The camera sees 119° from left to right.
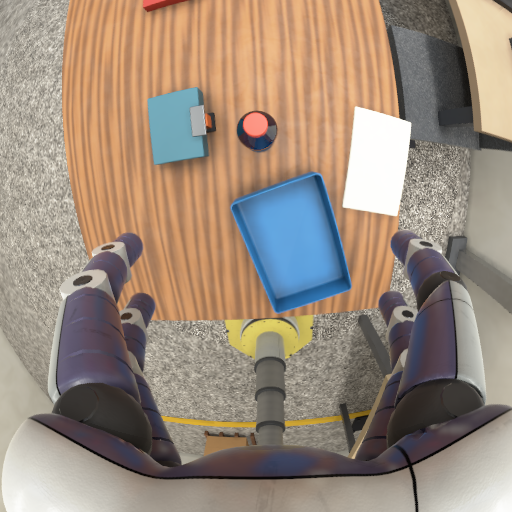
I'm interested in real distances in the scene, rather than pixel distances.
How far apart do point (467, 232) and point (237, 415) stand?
2484mm

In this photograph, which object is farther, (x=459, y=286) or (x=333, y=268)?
(x=333, y=268)

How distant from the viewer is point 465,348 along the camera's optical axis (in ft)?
0.174

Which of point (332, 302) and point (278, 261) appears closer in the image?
point (278, 261)

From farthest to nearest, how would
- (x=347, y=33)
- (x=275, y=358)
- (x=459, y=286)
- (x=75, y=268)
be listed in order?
(x=75, y=268) → (x=275, y=358) → (x=347, y=33) → (x=459, y=286)

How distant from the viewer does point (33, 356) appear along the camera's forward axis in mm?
2033

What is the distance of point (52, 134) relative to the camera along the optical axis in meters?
1.109

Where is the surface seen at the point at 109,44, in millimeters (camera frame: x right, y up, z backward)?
(-347, 500, -355)

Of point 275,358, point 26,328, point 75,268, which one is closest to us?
point 275,358

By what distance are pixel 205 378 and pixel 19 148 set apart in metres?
2.394

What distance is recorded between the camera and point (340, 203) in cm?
49.7

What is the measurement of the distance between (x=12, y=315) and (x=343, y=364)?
11.453ft

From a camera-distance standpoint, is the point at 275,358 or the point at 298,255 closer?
the point at 298,255

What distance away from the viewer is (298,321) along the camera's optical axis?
1508mm

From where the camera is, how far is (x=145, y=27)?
34.5 centimetres

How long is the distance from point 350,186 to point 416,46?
79.2 cm

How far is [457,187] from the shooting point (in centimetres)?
116.4

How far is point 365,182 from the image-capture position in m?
0.468

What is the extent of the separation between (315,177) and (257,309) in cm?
34.2

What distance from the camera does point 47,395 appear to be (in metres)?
2.428

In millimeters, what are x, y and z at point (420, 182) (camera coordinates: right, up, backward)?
(964, 431, -1179)

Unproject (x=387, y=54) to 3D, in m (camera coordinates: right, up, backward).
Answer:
(0.287, 0.440, -0.356)

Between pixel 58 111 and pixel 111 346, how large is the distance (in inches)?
73.41
